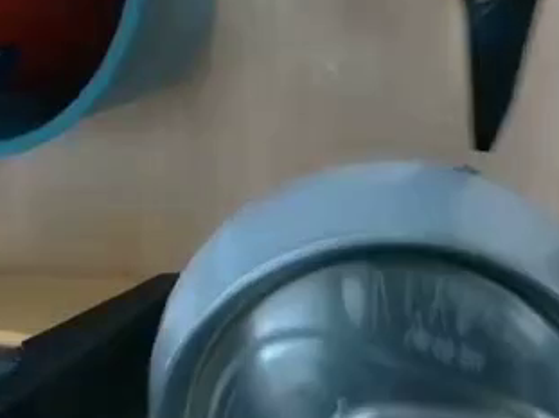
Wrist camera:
Which has the larger distance to the camera, point x=252, y=286 or point x=383, y=124? Answer in a sentence. Answer: Between point x=383, y=124 and point x=252, y=286, the one that lies farther from the camera is point x=383, y=124.
Which has the larger distance to the camera, point x=281, y=379 or point x=326, y=155? Answer in a sentence. Answer: Between point x=326, y=155 and point x=281, y=379, the one that lies farther from the camera is point x=326, y=155.
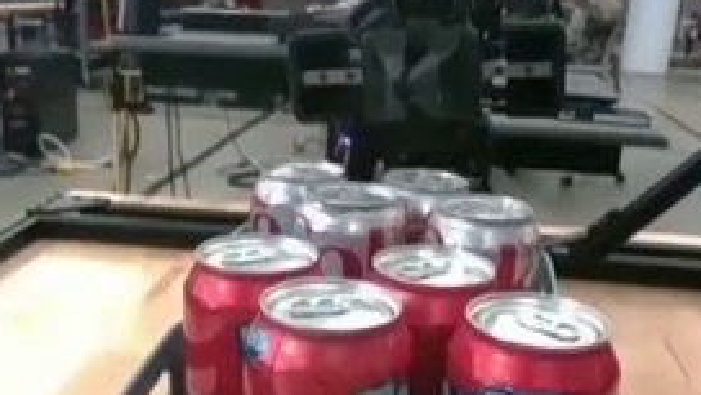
Which has the larger distance to the camera, point x=359, y=269 or point x=560, y=349? Answer in a sentence. Answer: Between point x=560, y=349 and point x=359, y=269, the one that lies farther from the camera is point x=359, y=269.
Which has the larger distance to the camera, point x=91, y=308 or point x=344, y=324? Answer in a sentence. Answer: Between point x=344, y=324 and point x=91, y=308, the one that lies farther from the camera is point x=91, y=308.
